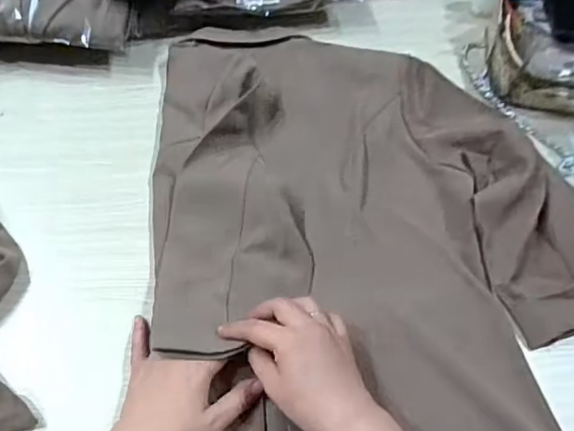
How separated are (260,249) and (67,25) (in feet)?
1.280

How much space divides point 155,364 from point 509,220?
394mm

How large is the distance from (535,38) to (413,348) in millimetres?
396

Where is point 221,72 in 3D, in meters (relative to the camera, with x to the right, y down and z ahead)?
(-0.086, -0.174, 0.638)

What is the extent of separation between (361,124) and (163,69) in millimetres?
274

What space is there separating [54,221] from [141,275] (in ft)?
0.400

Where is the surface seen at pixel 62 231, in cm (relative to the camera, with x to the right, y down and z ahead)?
(-26.7, 1.9, 55.9)

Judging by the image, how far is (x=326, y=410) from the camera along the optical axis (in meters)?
0.383

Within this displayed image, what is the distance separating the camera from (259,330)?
1.377 ft

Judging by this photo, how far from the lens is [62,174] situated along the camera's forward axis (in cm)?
59.0

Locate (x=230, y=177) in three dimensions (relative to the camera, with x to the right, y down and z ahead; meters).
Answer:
(-0.065, -0.039, 0.552)

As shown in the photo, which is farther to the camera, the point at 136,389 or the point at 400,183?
the point at 400,183

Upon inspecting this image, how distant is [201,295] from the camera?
0.494 meters

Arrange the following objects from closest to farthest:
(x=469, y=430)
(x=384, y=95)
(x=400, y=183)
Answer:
(x=469, y=430), (x=400, y=183), (x=384, y=95)

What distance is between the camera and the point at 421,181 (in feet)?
2.048

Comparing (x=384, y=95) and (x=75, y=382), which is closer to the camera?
(x=75, y=382)

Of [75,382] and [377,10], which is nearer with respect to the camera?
[75,382]

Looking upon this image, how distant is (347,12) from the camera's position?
79.8 centimetres

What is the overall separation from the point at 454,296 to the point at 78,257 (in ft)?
1.348

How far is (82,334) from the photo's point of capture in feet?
1.780

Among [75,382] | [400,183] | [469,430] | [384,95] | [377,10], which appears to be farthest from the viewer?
[377,10]

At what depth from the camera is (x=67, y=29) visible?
0.629 meters

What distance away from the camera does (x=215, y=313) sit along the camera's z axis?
0.485 meters
